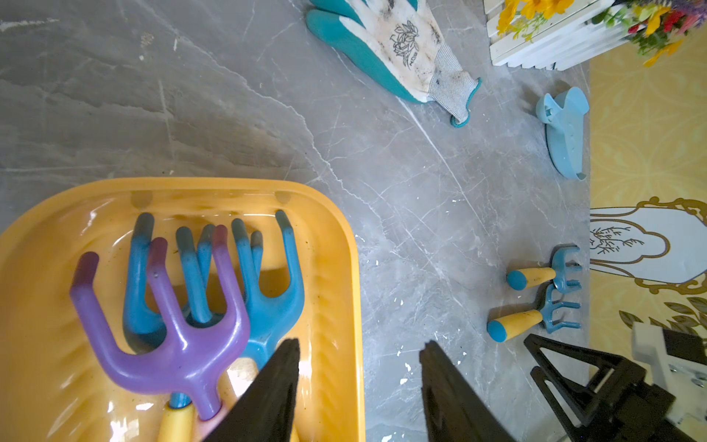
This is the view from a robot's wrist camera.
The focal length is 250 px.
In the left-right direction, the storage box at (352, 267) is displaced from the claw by 0.002m to the left.
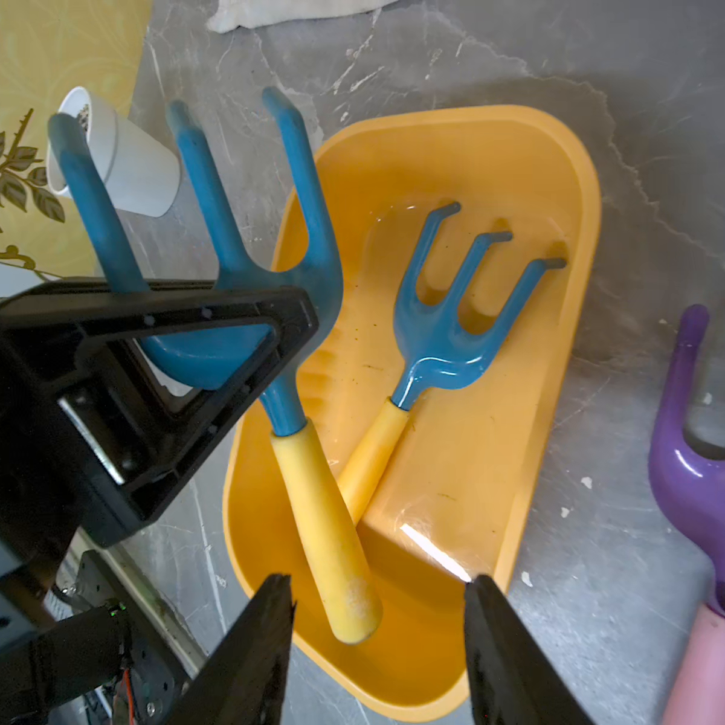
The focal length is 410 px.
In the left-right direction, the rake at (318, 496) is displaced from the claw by 0.020m to the left.
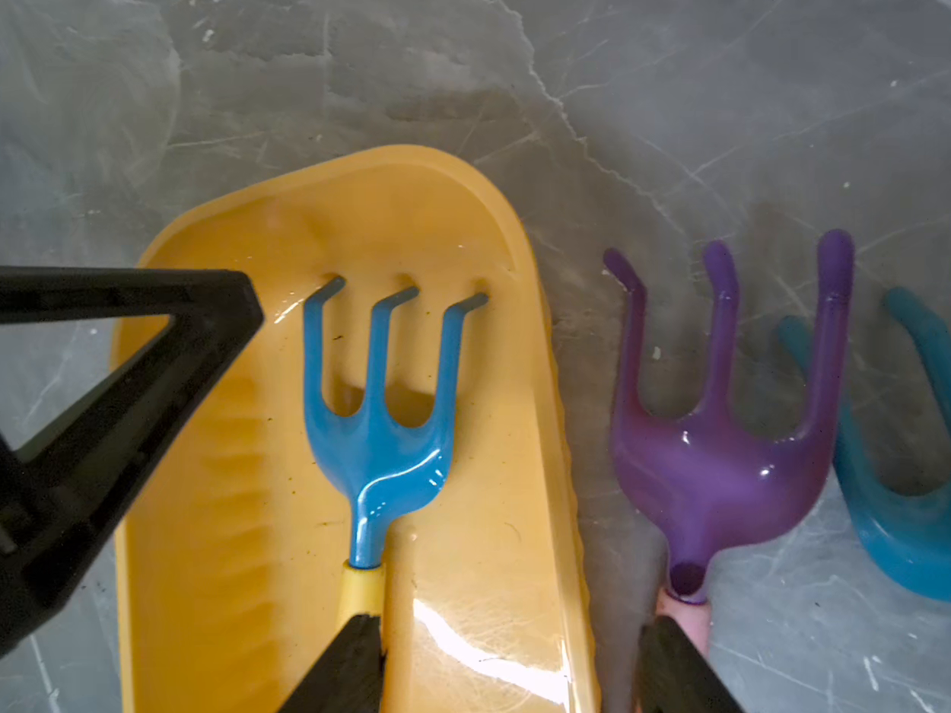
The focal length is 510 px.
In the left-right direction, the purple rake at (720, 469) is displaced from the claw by 0.071m to the right.
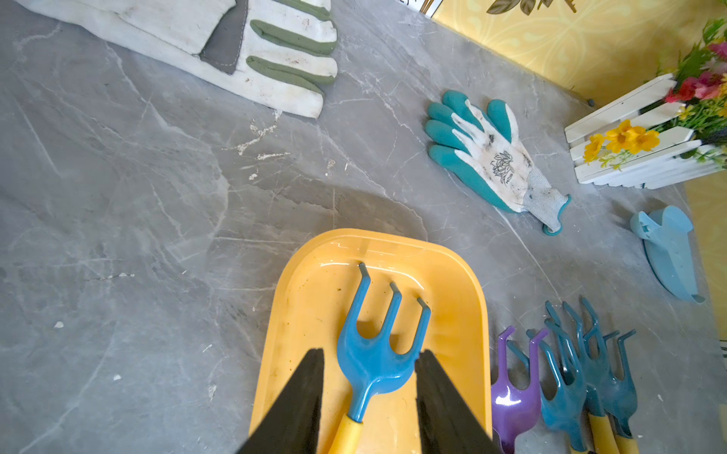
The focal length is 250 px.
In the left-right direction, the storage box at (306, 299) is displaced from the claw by 0.052m to the left.
